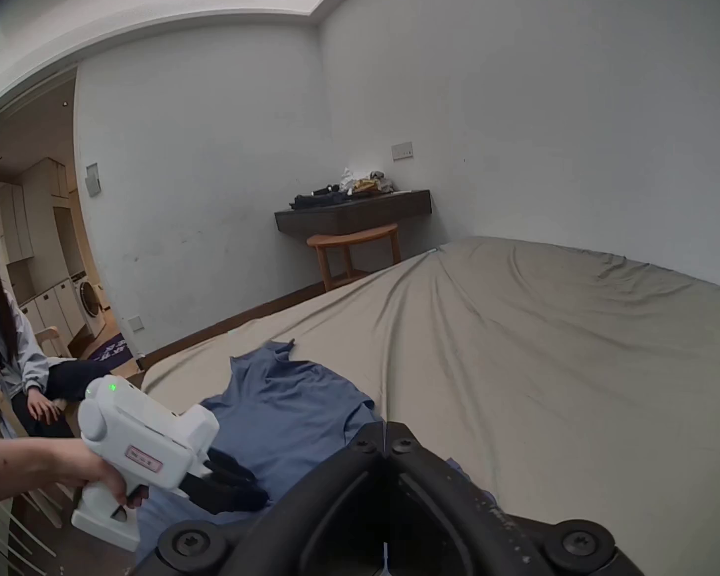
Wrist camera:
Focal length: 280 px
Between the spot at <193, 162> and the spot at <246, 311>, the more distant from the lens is the spot at <246, 311>.
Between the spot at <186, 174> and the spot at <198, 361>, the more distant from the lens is the spot at <186, 174>.
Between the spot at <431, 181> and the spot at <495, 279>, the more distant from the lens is the spot at <431, 181>.
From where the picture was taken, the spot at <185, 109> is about 1.39 m away.
